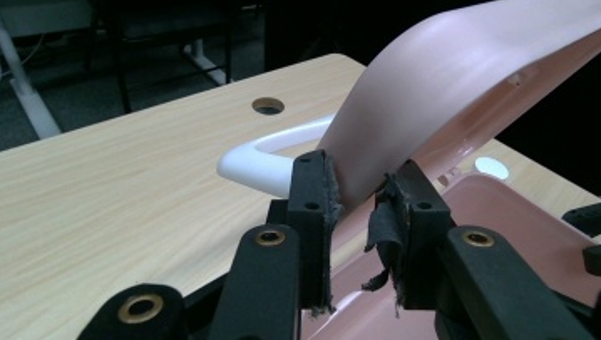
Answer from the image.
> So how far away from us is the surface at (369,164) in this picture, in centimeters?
Approximately 9.5 cm.
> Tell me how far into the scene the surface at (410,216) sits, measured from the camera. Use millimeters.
Depth: 75 mm.
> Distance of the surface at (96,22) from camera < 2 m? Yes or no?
Yes
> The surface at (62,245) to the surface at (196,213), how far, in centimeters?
I'd say 12.1 cm.
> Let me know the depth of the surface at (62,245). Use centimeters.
About 34.9 cm.
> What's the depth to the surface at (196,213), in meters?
The camera is 0.393 m from the surface at (196,213).
